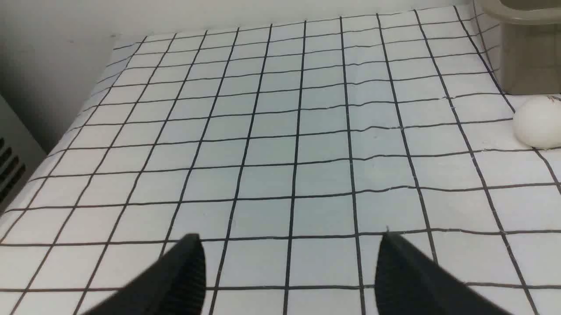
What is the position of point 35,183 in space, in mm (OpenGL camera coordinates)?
(-229, -19, -370)

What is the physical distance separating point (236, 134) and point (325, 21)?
9.62 inches

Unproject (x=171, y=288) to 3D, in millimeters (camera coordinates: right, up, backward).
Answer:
(-24, -28, -87)

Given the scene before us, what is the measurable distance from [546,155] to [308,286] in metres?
0.21

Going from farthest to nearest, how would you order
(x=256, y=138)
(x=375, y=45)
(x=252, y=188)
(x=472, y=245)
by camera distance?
(x=375, y=45), (x=256, y=138), (x=252, y=188), (x=472, y=245)

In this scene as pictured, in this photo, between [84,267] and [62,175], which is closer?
[84,267]

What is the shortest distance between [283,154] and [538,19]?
215 mm

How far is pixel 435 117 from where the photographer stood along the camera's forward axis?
35.7cm

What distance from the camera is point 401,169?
1.036 ft

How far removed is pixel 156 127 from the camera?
0.41 m

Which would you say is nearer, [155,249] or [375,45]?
[155,249]

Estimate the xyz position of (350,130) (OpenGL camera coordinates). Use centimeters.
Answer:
(6.3, 3.0, -36.2)

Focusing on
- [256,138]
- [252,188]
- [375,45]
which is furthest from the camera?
[375,45]

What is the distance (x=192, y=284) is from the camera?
0.10 metres

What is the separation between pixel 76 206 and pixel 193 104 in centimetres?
15.8

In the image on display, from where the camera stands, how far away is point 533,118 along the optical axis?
0.975 feet

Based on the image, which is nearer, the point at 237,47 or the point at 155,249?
the point at 155,249

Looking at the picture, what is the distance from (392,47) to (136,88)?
0.997 feet

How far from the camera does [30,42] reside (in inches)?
23.62

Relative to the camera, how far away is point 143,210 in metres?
0.33

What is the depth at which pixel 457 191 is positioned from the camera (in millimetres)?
292

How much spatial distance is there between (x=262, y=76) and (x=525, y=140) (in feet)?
0.88

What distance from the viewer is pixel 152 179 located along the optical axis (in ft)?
1.15
